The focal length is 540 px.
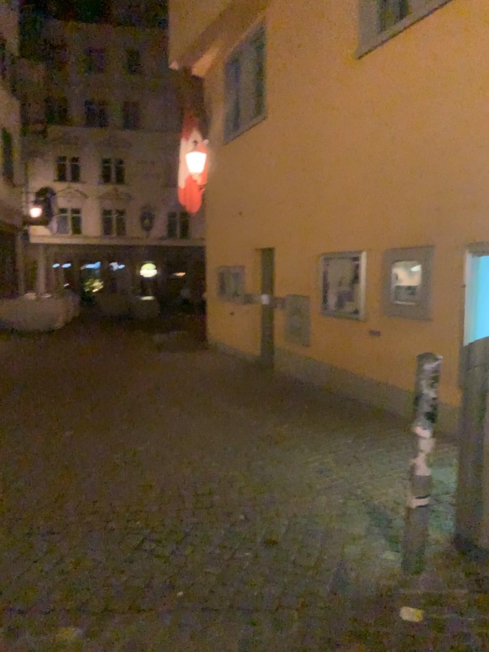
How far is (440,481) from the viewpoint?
3621 mm

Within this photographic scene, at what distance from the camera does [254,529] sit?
331 cm

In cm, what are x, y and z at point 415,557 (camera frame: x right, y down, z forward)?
(94, 131, 298)

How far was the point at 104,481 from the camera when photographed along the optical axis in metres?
4.09

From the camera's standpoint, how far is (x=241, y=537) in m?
3.21

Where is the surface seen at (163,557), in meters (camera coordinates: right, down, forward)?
(-0.44, 1.32, 3.00)

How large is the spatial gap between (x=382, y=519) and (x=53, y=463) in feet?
8.64

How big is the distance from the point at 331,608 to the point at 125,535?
1340 millimetres

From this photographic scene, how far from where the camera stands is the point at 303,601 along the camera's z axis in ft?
8.50

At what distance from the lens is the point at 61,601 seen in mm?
2611

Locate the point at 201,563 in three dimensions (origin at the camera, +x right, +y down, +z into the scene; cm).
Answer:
(-23, 132, 294)

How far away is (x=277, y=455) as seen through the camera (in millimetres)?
4695

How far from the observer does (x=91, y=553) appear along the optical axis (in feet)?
10.1

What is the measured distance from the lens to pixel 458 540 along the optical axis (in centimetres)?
299
